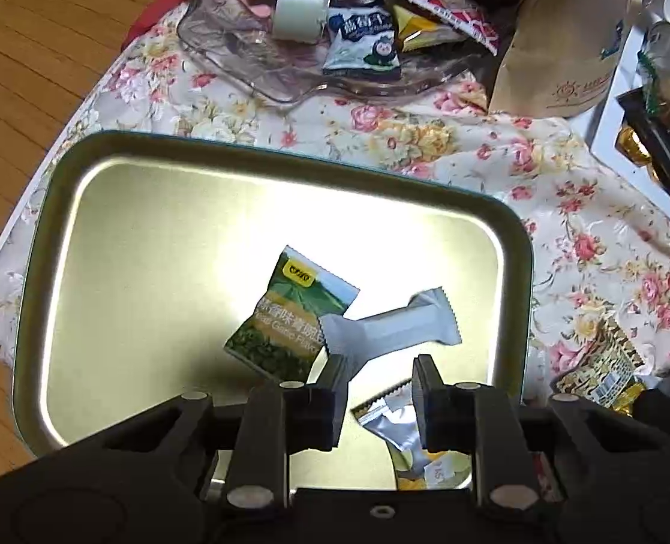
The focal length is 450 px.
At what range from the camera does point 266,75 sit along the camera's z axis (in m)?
0.26

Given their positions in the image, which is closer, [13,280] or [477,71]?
[13,280]

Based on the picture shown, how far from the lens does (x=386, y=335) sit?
0.26 m

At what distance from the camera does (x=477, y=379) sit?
0.28 meters

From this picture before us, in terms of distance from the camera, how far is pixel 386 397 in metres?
0.26

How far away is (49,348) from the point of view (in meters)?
0.24

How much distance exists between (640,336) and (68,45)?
2.938ft

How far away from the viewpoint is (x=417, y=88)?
0.28 m

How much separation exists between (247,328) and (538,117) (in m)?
0.26

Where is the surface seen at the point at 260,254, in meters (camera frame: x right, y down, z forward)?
(-0.046, -0.011, 0.273)

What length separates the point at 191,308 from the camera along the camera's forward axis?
0.26 m

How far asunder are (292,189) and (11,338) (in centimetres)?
22.3

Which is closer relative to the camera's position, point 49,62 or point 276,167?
point 276,167

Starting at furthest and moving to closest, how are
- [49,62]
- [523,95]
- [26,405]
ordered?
[49,62]
[523,95]
[26,405]

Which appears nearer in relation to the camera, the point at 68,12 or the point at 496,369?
the point at 496,369

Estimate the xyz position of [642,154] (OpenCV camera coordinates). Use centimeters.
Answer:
(25.6, -9.9, 30.3)

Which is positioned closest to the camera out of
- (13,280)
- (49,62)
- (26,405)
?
(26,405)

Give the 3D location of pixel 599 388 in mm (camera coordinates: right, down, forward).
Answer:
(188, 86, 273)

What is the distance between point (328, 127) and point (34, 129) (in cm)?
59.4

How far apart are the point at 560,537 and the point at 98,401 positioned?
0.896ft

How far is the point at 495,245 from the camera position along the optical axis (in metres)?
0.29

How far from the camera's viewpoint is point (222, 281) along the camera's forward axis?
268mm

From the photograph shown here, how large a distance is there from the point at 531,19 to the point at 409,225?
16.0 centimetres
